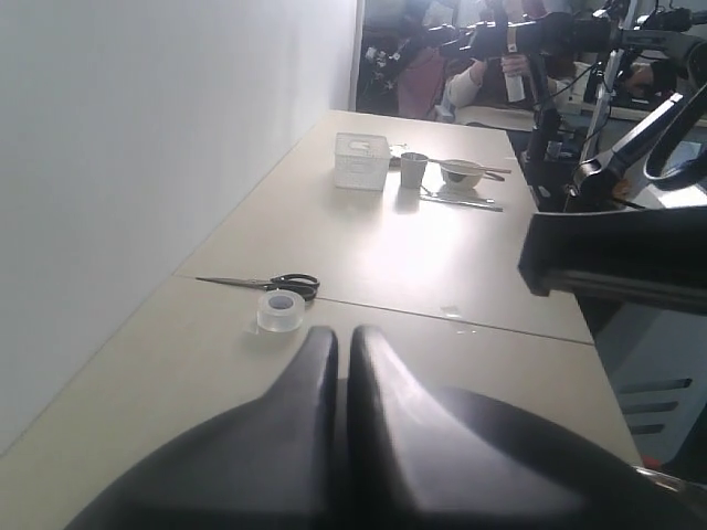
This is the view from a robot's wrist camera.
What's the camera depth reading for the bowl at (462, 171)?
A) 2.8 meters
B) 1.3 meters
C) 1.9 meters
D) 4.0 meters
B)
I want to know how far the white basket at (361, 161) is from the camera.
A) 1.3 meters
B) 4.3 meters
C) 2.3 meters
A)
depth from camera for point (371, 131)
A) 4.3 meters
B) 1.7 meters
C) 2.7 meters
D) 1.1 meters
B)
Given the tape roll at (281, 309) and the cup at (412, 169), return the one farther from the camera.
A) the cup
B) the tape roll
A)
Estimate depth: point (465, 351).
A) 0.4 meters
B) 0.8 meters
B)
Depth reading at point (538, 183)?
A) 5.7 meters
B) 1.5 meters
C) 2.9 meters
B)
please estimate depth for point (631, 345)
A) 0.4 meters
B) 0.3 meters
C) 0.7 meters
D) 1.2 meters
D)
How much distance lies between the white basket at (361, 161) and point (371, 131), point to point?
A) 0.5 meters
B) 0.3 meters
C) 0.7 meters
A)
